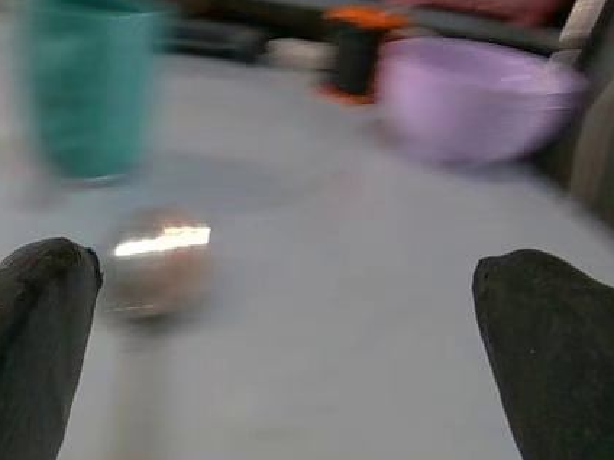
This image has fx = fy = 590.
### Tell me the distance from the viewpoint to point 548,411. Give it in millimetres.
Estimated at 81 millimetres.

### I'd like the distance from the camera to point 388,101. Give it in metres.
It's roughly 0.499 metres from the lens.

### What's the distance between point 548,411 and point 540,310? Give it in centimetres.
Best guess: 1.3 centimetres.

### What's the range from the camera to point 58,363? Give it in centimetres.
The camera is 7.7 centimetres from point 58,363.

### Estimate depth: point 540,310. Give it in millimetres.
Approximately 83 millimetres.

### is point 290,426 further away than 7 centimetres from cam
yes

